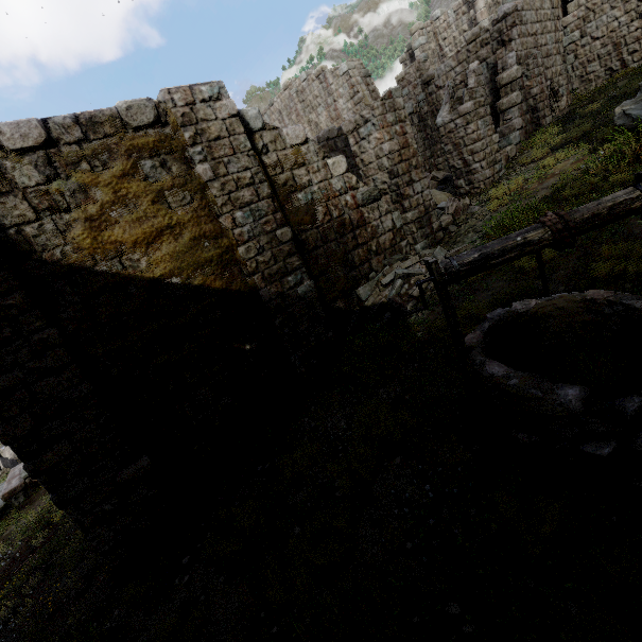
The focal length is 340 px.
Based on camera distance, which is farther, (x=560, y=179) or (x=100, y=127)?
(x=560, y=179)

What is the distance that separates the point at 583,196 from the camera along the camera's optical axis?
7.14 m

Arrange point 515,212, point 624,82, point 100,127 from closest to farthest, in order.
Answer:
point 100,127
point 515,212
point 624,82

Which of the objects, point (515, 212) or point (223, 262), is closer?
point (223, 262)

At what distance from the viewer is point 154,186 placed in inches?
249

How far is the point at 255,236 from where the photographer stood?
7.18 metres

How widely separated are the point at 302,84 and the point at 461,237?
20312 mm

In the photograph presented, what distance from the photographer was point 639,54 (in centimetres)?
1543

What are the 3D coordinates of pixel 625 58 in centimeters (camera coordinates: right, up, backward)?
(1417, 1219, -1577)

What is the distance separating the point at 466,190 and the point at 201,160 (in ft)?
34.3

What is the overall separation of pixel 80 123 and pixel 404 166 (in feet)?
25.4

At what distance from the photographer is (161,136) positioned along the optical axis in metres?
6.38

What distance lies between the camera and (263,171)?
7.28 meters

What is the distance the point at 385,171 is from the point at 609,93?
11.5 metres

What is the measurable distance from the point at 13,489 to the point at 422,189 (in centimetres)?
1684

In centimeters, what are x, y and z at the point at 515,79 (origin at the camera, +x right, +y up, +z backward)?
(803, 1000, -1403)

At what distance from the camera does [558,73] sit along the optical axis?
54.4 ft

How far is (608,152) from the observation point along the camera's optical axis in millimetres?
7993

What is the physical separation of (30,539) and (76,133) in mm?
10293

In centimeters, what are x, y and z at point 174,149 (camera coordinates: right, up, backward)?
(-280, 328, -651)

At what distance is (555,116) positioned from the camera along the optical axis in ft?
55.4

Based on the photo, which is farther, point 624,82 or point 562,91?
point 562,91

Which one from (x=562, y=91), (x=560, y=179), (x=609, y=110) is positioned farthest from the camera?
(x=562, y=91)
